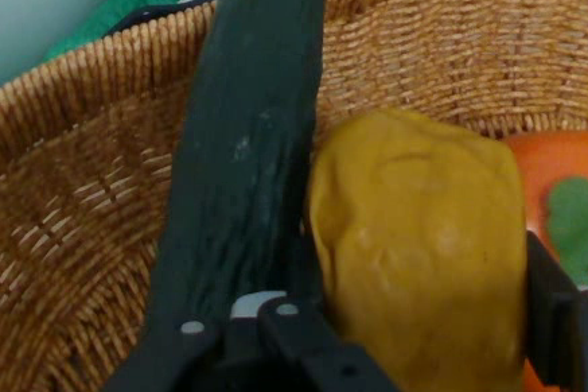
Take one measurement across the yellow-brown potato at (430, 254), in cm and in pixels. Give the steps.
True span ≈ 4.2 cm
Edge pixels: (318, 254), (525, 254)
Apparent span = 525 - 318 = 207 px
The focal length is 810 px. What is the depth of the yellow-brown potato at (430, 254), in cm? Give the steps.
Depth = focal length · true span / apparent span = 810 · 4.2 / 207 = 16.4 cm
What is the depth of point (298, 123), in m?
0.206
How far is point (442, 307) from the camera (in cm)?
16.0
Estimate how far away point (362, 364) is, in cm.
11.9
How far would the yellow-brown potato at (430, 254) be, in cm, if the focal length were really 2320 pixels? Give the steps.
Depth = focal length · true span / apparent span = 2320 · 4.2 / 207 = 47.1 cm
